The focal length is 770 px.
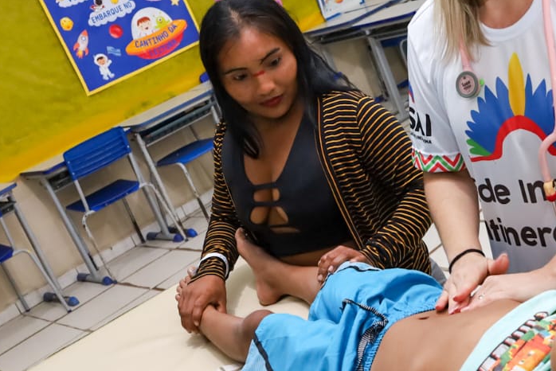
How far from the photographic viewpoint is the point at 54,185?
516 cm

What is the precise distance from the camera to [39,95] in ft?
17.8

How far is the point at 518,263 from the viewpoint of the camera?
1.44 metres

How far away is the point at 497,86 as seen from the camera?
124 centimetres

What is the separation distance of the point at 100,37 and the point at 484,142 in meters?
4.72

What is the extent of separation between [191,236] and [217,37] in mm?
3564

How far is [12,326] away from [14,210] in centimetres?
73

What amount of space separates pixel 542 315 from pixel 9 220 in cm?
460

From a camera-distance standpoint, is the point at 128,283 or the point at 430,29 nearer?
the point at 430,29

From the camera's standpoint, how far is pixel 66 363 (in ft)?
6.57

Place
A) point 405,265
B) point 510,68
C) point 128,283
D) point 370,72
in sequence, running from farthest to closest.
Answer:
point 370,72, point 128,283, point 405,265, point 510,68

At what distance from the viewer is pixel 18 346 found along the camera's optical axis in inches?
182

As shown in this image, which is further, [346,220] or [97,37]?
[97,37]

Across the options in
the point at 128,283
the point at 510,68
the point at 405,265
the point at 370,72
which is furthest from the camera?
the point at 370,72

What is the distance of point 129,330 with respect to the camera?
2.09m

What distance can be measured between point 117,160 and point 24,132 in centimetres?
61

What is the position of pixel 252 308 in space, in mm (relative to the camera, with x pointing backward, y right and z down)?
(-2011, -64, 319)

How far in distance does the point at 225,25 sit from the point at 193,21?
4.36 m

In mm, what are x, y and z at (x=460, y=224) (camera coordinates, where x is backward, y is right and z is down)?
(-1409, 339, 73)

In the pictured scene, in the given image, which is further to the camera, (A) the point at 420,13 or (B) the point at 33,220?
(B) the point at 33,220

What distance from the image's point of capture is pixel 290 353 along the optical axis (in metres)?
1.49

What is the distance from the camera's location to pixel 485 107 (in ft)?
4.20

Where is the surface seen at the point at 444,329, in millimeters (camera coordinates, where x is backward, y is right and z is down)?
(-1252, 276, 239)
